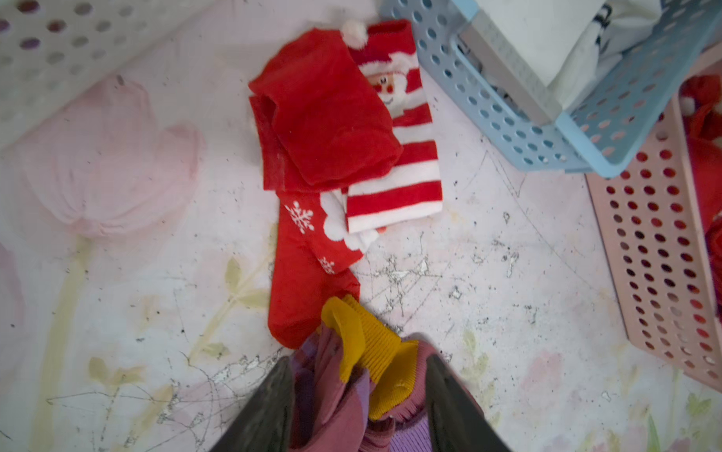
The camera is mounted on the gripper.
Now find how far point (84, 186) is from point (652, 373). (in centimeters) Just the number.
61.9
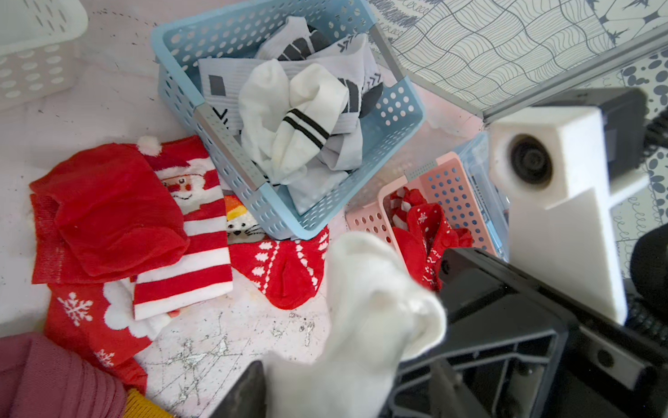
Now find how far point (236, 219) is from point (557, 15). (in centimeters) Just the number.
60.2
